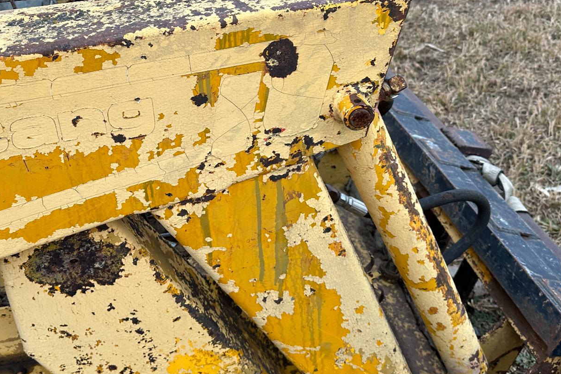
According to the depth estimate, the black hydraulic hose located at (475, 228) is one hundred twenty-six centimetres from the camera.
